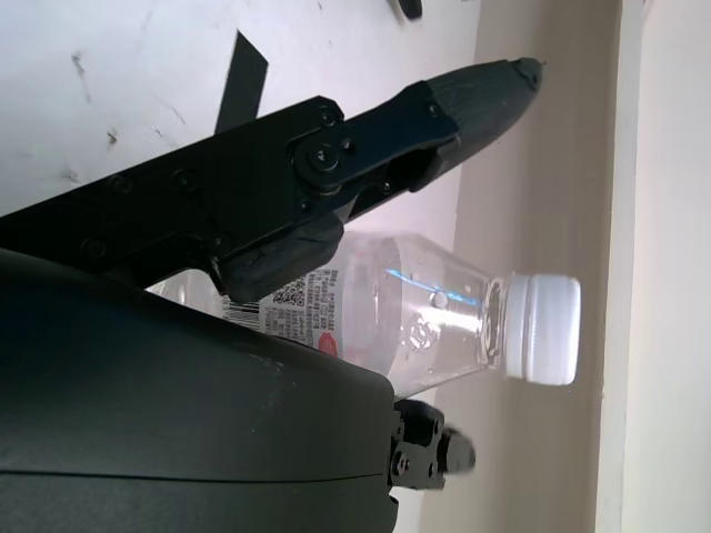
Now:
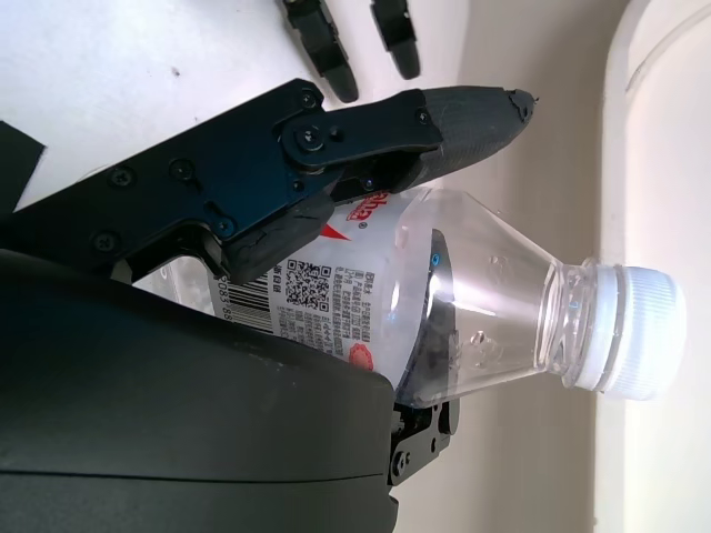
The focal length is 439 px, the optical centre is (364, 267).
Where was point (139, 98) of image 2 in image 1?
[309, 35]
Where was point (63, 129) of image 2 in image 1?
[276, 59]
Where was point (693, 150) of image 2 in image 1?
out of view
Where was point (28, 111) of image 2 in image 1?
[262, 46]
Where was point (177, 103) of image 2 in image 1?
[327, 39]
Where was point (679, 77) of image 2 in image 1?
out of view
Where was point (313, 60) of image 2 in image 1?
out of view
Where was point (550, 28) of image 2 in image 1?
out of view
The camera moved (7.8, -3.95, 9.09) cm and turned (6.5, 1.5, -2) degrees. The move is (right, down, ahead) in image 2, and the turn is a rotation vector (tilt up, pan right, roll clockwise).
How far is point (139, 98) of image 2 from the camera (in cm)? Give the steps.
Same point in image 1: (309, 35)
Lens distortion: small
With the camera's turn undone = (309, 35) rotated by (-6.5, -1.5, 2) degrees = (307, 93)
Shift in x = 307 - 139 = 168 px
Pixels from centre = 307 - 364 = -57 px
Depth = (focal length * move right - pixels from centre * move ahead) / shift = (439 * 7.8 - (-57) * 9.09) / 168 = (3424.2 - (-518.13)) / 168 = 3942.33 / 168 = 23.5 cm
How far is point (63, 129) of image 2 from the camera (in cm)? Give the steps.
Same point in image 1: (276, 59)
Lens distortion: small
With the camera's turn undone = (276, 59) rotated by (-6.5, -1.5, 2) degrees = (274, 113)
Shift in x = 274 - 63 = 211 px
Pixels from centre = 274 - 364 = -90 px
Depth = (focal length * move right - pixels from centre * move ahead) / shift = (439 * 7.8 - (-90) * 9.09) / 211 = (3424.2 - (-818.1)) / 211 = 4242.3 / 211 = 20.1 cm
